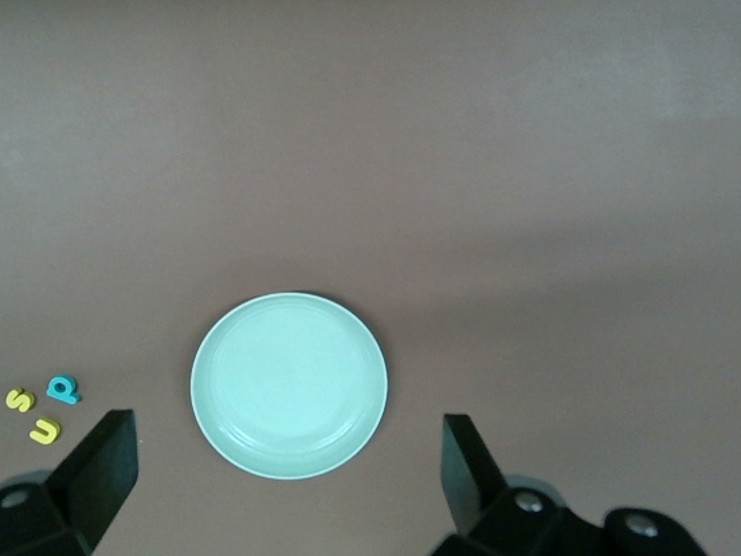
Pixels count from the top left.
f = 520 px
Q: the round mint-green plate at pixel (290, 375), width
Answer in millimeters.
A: The real-world width of the round mint-green plate at pixel (290, 375) is close to 197 mm.
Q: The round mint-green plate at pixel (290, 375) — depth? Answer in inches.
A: The round mint-green plate at pixel (290, 375) lies at roughly 21.4 in from the camera.
